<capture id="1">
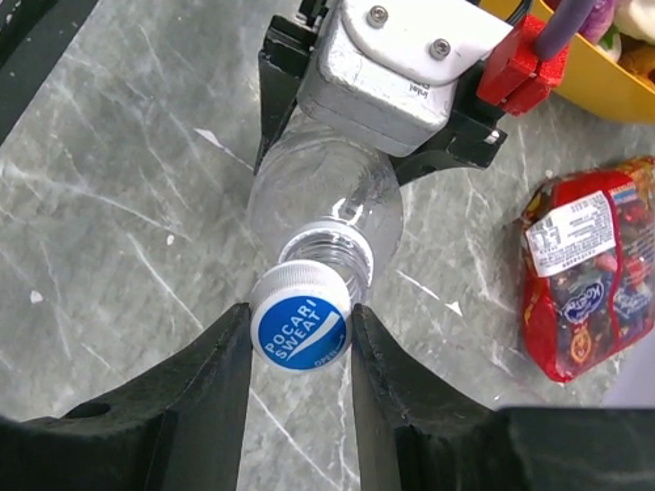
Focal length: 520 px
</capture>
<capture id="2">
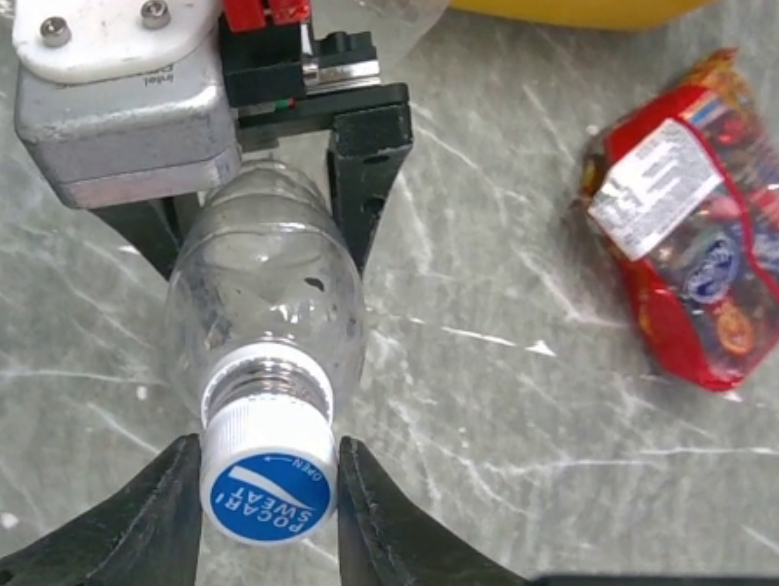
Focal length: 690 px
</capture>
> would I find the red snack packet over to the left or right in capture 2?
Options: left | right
right
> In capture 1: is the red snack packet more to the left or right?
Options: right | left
right
